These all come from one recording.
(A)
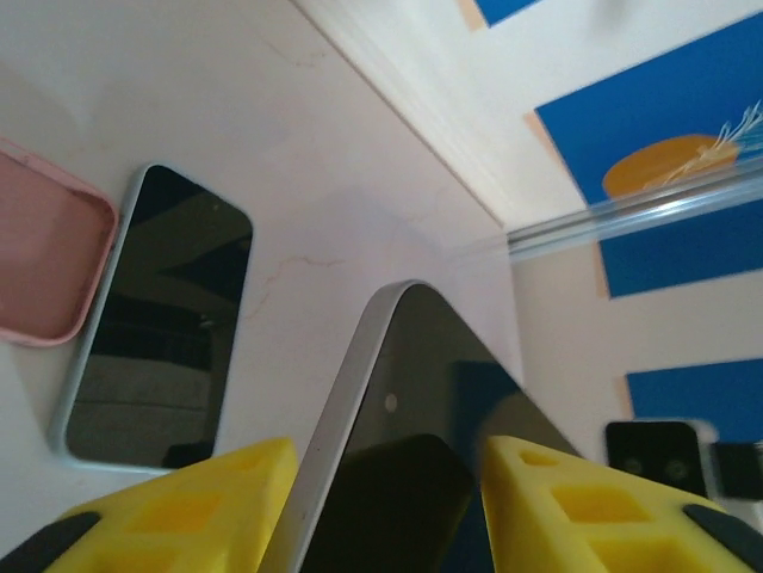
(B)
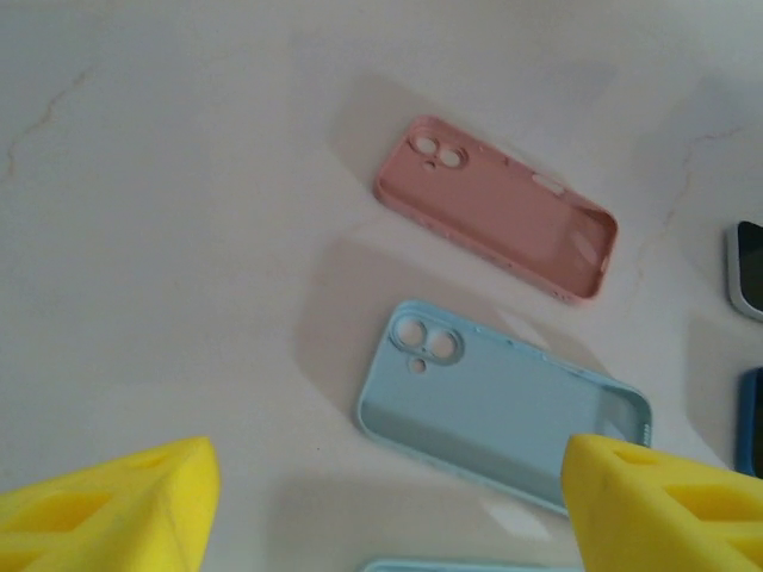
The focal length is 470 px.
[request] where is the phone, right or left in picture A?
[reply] left
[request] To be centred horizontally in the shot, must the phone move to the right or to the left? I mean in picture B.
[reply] left
